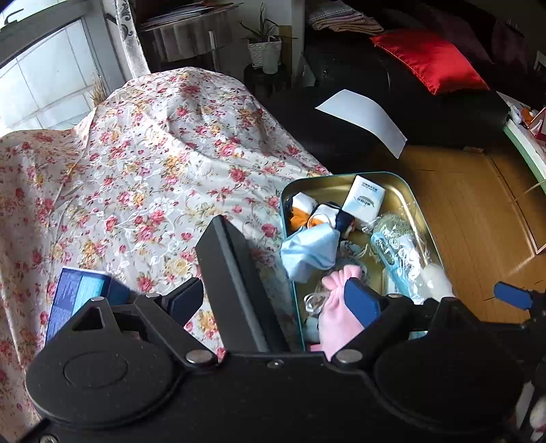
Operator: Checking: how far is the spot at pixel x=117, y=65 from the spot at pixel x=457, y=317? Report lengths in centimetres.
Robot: 143.2
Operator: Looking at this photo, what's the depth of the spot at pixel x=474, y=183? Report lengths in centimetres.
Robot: 86.4
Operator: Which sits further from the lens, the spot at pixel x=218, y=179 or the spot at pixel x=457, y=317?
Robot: spot at pixel x=218, y=179
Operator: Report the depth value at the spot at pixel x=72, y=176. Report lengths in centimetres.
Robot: 37.9
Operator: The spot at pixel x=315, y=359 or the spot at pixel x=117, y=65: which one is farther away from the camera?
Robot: spot at pixel x=117, y=65
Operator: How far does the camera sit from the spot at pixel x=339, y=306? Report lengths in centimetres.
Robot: 21.8
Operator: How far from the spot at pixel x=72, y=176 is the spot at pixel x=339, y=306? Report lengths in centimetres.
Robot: 51.6
